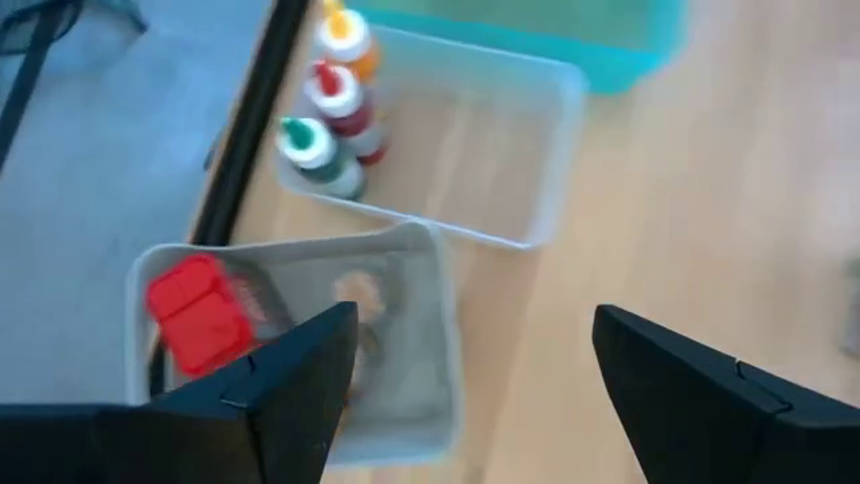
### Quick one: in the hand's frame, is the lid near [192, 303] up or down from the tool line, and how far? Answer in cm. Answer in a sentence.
You'd move 6.2 centimeters down.

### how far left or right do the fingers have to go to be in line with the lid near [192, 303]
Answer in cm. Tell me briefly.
Estimate: 15.2 centimeters left.

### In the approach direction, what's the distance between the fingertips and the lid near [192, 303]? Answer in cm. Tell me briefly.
Around 12.9 centimeters forward.

